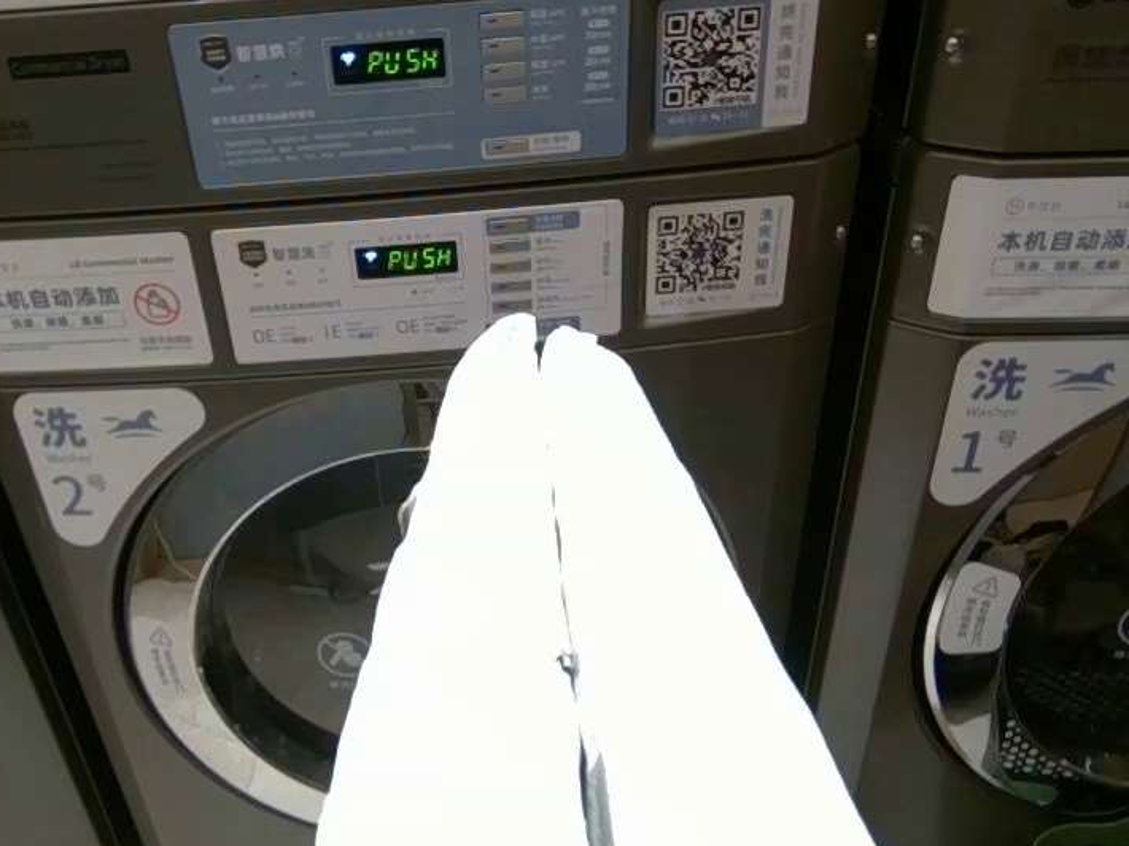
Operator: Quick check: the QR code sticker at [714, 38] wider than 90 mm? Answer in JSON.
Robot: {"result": false}
